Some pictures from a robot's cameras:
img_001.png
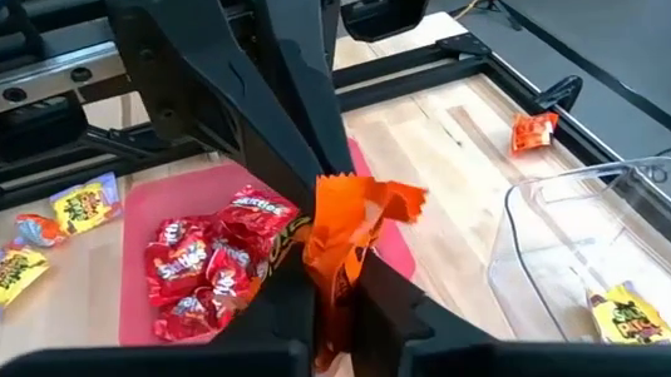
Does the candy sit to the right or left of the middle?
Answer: Left
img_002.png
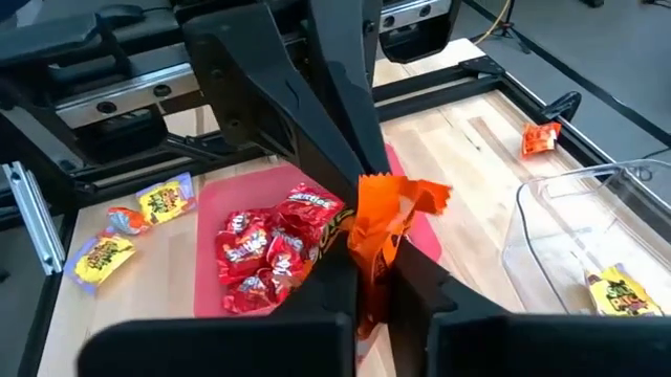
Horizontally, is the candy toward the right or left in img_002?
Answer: Left
